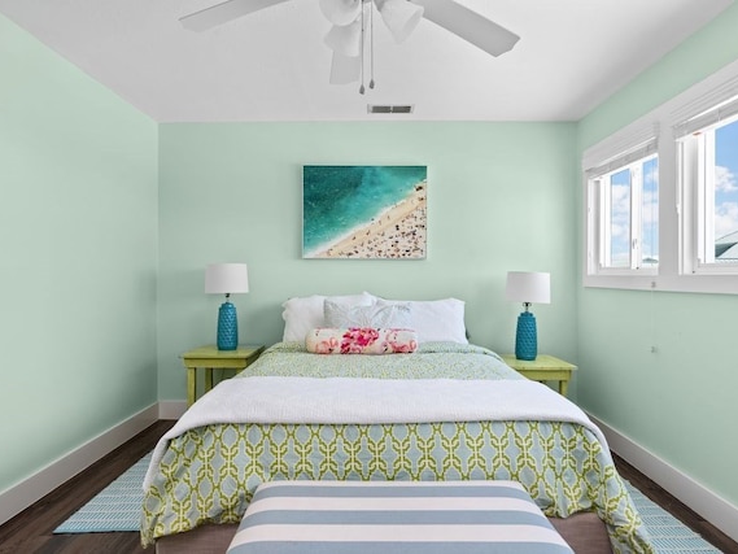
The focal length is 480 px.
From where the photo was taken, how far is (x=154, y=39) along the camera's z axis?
99.9 inches

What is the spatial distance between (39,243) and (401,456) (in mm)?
2250

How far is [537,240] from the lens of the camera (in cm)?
393

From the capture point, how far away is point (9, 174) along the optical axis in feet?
7.74

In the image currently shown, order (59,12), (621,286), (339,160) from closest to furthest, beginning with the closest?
(59,12) < (621,286) < (339,160)

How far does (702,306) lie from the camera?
2453 mm

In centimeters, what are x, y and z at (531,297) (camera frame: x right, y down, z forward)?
(116, 15, 342)

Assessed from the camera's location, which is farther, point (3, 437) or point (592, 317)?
point (592, 317)

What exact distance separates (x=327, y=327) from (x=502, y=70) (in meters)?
2.04

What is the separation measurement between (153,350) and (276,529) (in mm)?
2949

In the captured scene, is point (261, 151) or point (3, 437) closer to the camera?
point (3, 437)

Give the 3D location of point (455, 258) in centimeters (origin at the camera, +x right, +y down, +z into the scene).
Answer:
(71, -15, 393)

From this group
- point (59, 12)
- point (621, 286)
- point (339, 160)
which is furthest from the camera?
point (339, 160)

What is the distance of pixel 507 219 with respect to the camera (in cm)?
393

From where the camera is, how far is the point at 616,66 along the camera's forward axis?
114 inches

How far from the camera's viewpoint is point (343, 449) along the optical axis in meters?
1.83

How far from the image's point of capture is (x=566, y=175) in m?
3.94

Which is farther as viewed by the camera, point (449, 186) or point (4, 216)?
point (449, 186)

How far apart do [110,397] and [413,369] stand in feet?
7.12

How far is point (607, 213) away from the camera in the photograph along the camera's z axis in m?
3.64

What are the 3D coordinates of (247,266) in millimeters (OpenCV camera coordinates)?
(-1001, -85, 3885)

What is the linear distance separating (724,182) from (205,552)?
2932 millimetres

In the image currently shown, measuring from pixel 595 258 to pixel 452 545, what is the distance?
9.83ft
